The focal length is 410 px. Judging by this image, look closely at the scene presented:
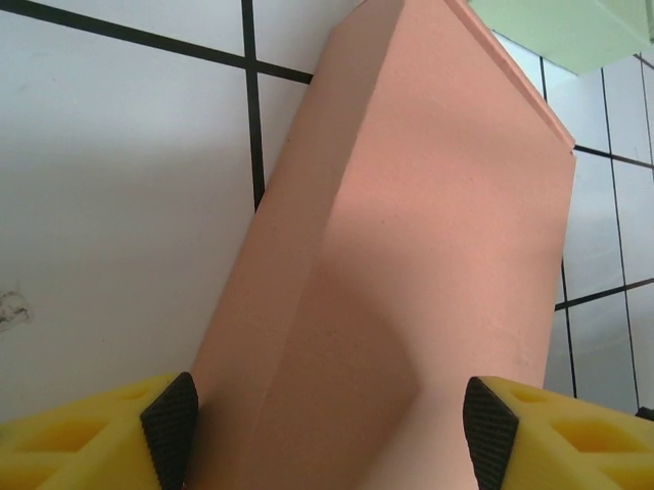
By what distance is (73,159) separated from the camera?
9.5 centimetres

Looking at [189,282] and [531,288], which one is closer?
[189,282]

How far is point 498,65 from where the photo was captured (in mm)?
134

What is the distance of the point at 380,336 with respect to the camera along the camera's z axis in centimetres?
9.5

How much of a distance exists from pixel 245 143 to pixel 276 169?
1.2 centimetres

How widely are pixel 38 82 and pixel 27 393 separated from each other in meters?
0.07

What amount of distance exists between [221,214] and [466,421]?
0.273ft

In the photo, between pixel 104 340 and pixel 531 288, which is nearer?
pixel 104 340

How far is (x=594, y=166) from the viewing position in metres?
0.28

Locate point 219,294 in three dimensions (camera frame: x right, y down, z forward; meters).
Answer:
(-0.030, 0.013, 0.114)

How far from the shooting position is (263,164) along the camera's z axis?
0.412 feet

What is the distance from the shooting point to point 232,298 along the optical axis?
10.8 cm

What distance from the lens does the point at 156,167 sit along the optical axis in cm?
10.7

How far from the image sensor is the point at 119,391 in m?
0.08

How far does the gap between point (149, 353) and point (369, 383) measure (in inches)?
2.19

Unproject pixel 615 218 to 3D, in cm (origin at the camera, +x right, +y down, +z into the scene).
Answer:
(21.7, -2.1, 29.9)

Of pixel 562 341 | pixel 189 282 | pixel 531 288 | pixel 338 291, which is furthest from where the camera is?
pixel 562 341

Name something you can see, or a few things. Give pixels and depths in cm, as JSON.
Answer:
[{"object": "box", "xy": [429, 204], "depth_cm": 10.9}]
